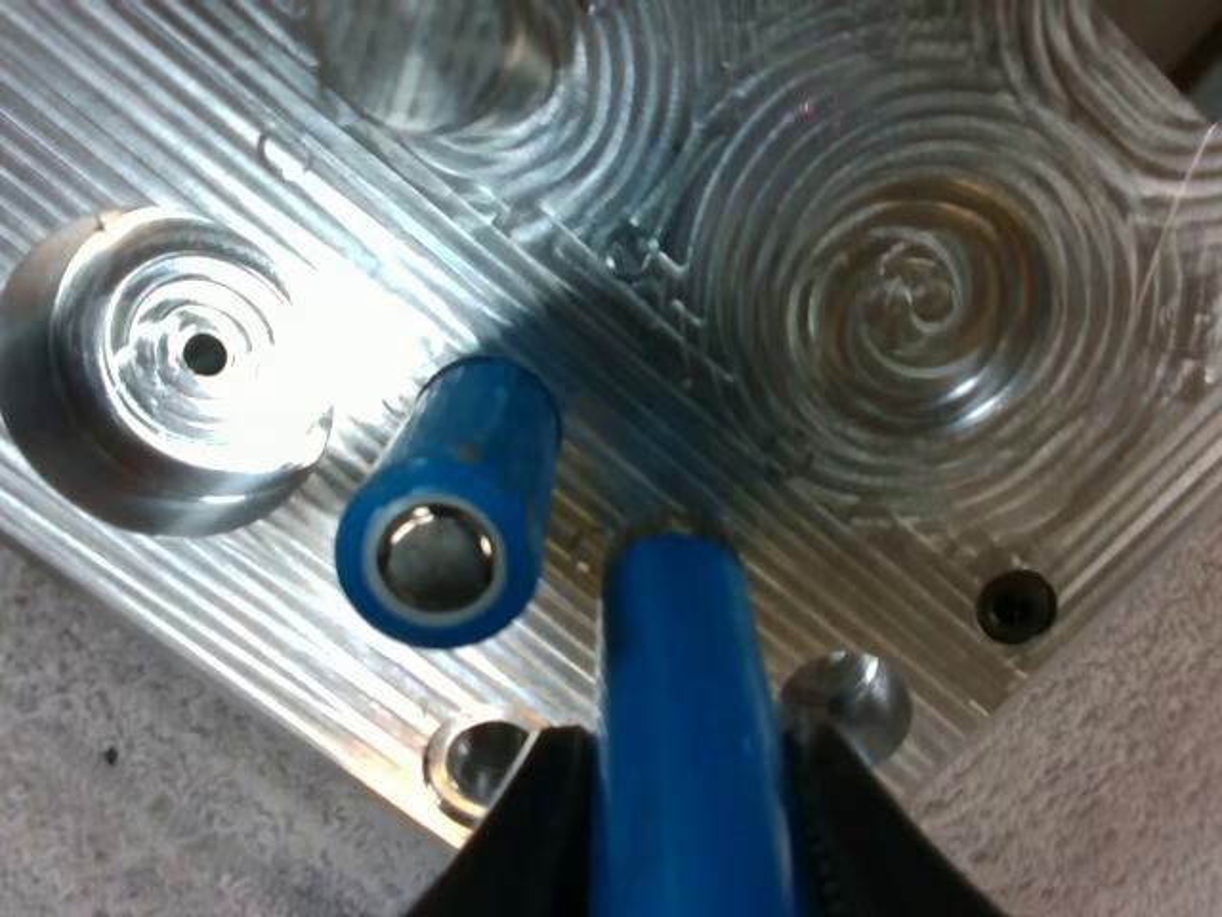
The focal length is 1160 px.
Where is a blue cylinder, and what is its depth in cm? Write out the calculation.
Position in the image: (443, 533)
Edges: (384, 456), (541, 557)
Apparent span = √((541 - 384)² + (557 - 456)²) = 187 px
Actual span ≈ 1.7 cm
Depth = focal length × actual span / apparent span = 1160 × 1.7 / 187 = 10.5 cm
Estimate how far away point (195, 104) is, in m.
0.129
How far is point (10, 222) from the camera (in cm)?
13.3
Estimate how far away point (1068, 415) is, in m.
0.143
